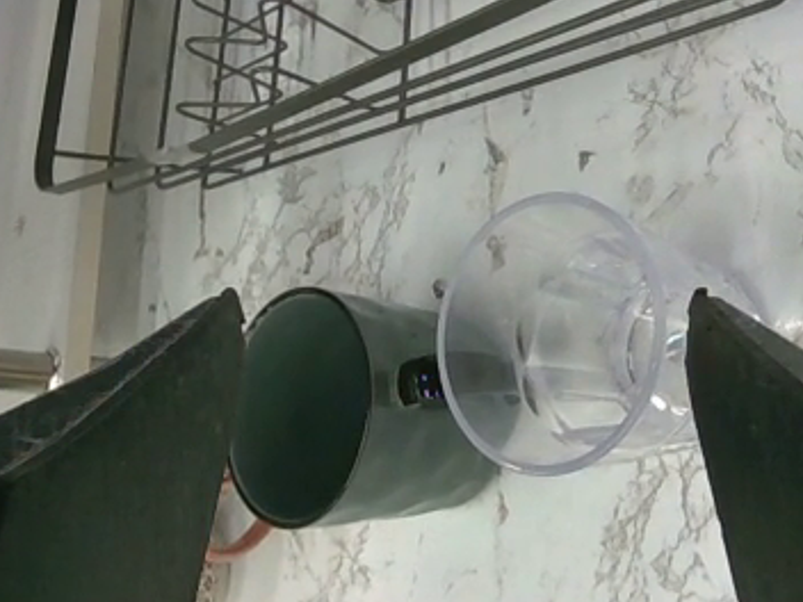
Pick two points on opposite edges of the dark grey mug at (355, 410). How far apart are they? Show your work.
True span ≈ 8.2 cm
Edges: (342, 295), (368, 519)
Apparent span = sqrt((368 - 342)^2 + (519 - 295)^2) = 226 px
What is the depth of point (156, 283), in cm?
59.6
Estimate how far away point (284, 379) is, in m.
0.378
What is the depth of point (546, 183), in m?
0.392
